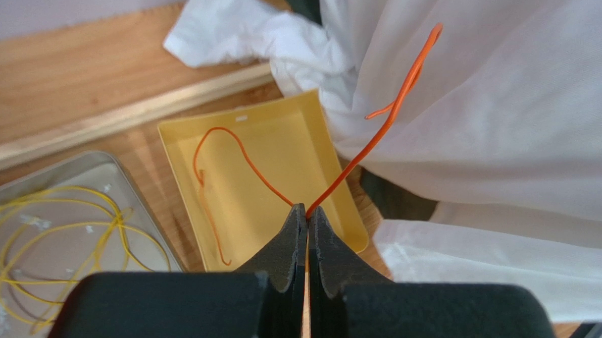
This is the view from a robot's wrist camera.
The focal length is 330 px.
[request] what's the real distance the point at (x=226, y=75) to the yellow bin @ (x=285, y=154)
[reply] 12.8 cm.
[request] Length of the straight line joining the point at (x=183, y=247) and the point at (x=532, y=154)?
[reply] 34.3 cm.
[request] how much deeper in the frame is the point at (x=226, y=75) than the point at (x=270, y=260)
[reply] 34.3 cm.
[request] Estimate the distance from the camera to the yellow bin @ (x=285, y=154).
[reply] 43.2 cm.
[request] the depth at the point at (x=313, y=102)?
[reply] 40.6 cm.
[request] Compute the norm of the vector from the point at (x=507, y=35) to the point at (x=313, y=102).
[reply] 26.6 cm.
